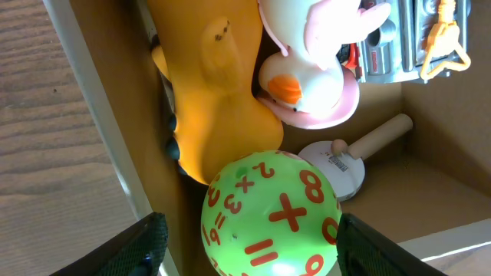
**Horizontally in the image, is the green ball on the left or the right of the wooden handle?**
left

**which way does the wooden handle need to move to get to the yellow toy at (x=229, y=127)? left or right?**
left

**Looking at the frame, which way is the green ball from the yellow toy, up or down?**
down

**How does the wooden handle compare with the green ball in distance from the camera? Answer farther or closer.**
farther

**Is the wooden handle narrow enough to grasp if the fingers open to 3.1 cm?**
yes

